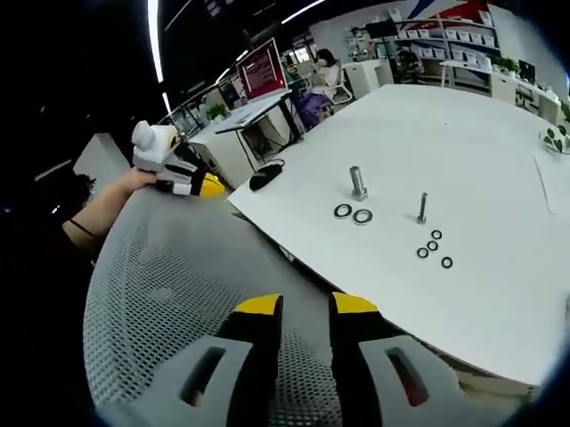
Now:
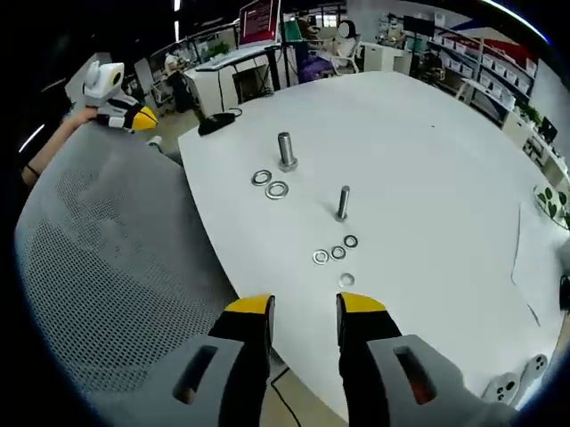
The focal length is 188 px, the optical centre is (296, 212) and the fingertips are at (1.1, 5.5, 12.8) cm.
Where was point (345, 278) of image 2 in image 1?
[445, 262]
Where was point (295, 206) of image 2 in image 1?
[383, 225]
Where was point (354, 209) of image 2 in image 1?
[428, 211]
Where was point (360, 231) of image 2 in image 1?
[440, 225]
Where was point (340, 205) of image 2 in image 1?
[421, 210]
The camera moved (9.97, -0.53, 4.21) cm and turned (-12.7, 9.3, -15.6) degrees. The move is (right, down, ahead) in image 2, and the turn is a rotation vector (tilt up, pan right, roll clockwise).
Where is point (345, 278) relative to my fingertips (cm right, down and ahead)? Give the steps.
Match in image 1: (445, 262)
Lens distortion: too large to triangulate
Depth: about 20.6 cm
Right of the camera: about 5.7 cm
Down from the camera: about 7.7 cm
Offset = (right, down, depth) - fingertips = (5.7, 7.7, 20.6) - (1.1, 5.5, 12.8) = (4.6, 2.2, 7.8) cm
Between the fingers? no
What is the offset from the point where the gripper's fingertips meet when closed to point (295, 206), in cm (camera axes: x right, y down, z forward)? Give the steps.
Match in image 1: (383, 225)
Lens distortion: too large to triangulate
Depth: about 27.2 cm
Right of the camera = (x - centre x) * depth / focal length = (295 - 296) * 27.2 / 188 = -0.1 cm
Down from the camera = (y - centre y) * depth / focal length = (206 - 212) * 27.2 / 188 = -0.9 cm
Offset = (right, down, depth) - fingertips = (-0.1, -0.9, 27.2) - (1.1, 5.5, 12.8) = (-1.2, -6.4, 14.4) cm
Between the fingers? no
